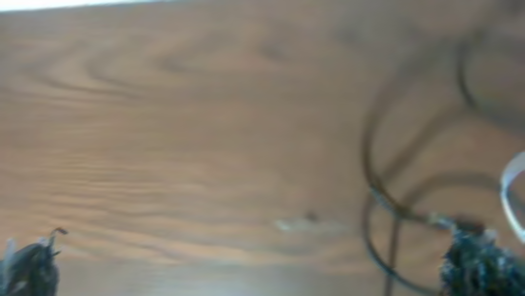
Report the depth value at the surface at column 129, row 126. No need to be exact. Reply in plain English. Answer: It's 0.49 m away.
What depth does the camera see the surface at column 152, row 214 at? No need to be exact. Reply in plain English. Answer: 0.46 m, roughly.
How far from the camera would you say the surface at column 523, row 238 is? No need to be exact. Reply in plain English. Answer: Depth: 0.40 m.
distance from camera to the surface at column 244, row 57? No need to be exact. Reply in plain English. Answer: About 0.49 m from the camera.
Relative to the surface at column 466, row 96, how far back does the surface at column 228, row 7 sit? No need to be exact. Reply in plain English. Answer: Around 0.07 m deeper.
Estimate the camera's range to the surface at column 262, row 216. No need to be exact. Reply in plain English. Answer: Depth: 0.44 m.
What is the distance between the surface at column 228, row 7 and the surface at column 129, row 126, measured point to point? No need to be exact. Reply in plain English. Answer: 0.20 m
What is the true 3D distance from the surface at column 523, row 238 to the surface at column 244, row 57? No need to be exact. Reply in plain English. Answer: About 0.36 m apart.
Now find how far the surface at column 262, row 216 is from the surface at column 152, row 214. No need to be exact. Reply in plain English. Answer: My estimate is 0.13 m.
